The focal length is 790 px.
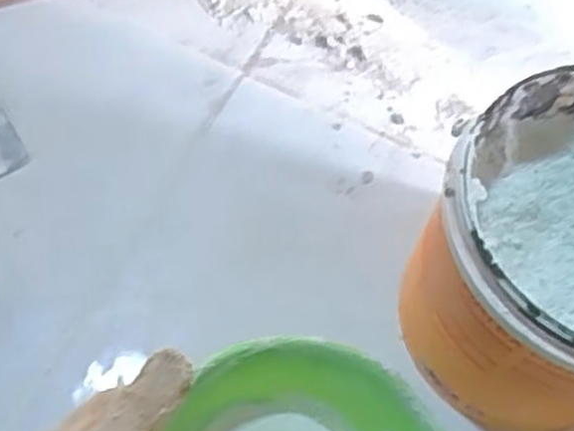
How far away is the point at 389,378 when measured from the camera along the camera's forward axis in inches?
16.07

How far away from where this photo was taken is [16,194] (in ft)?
1.740

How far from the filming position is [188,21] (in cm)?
60.3

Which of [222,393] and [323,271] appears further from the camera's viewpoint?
[323,271]

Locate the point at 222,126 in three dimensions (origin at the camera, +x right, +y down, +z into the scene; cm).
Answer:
(-4.7, -6.4, 56.4)

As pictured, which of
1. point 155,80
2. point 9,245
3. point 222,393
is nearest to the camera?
point 222,393

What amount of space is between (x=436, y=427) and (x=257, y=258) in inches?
6.75

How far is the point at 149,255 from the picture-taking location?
52.5 cm

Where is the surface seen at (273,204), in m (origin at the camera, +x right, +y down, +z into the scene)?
(-0.010, -0.008, 0.536)

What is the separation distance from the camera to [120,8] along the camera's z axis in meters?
0.608

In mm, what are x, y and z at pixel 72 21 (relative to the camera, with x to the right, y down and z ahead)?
(-167, -151, 600)

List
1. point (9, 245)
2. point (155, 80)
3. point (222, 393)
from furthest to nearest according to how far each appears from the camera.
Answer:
point (155, 80), point (9, 245), point (222, 393)

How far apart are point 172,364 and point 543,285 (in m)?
0.202

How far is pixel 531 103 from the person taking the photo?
1.375 feet

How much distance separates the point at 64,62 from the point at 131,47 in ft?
0.174

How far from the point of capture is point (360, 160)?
0.556m

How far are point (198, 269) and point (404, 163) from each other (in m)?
0.164

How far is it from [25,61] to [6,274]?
0.603 feet

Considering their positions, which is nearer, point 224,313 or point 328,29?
point 224,313

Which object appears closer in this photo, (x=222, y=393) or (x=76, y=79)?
(x=222, y=393)

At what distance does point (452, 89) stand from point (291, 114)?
0.407 ft

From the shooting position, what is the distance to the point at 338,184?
0.545 m

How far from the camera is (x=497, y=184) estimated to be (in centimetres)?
42.4
